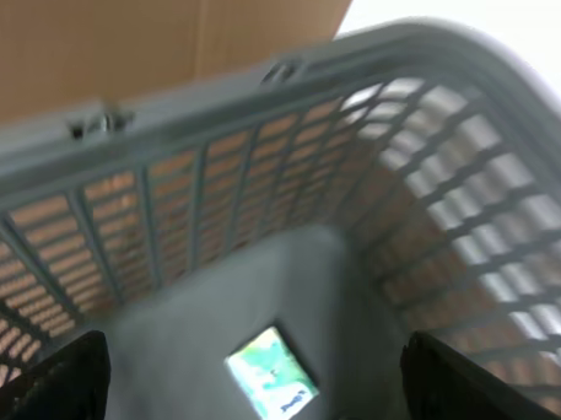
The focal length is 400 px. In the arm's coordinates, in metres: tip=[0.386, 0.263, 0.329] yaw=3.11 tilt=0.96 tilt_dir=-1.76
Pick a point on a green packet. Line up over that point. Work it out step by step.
Green packet: pixel (270, 376)
Spot straight below the gripper: (174, 404)
Gap right in the image ≈ 0.088 m
Gap up in the image ≈ 0.027 m
Image right, in the arm's axes = (cos(yaw), sin(yaw)) = (cos(3.11), sin(3.11)) = (-1.000, 0.032)
Image up, in the arm's axes = (-sin(yaw), cos(yaw)) = (-0.032, -1.000)
Move = gap right · image right + gap up · image up = 0.088 · (-1.000, 0.032) + 0.027 · (-0.032, -1.000) = (-0.089, -0.024) m
Goal = tip + move = (0.386, 0.263) + (-0.089, -0.024) = (0.297, 0.239) m
Length of the move = √((-0.089)² + (-0.024)²) = 0.092 m
Lined up already (within 0.02 m)? 0.092 ≥ 0.02, so no
